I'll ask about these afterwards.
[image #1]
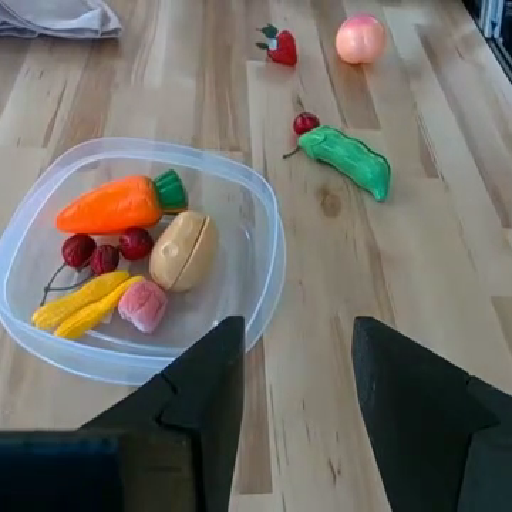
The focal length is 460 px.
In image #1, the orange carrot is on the left.
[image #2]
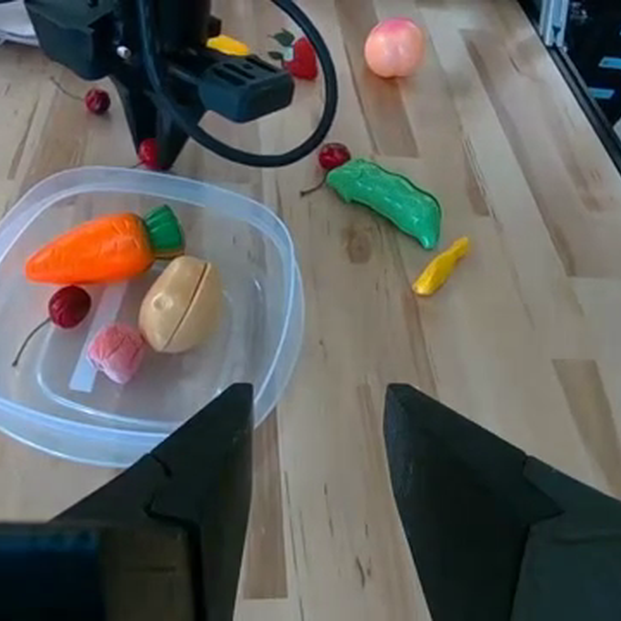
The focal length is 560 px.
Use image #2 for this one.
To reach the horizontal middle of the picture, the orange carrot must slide right.
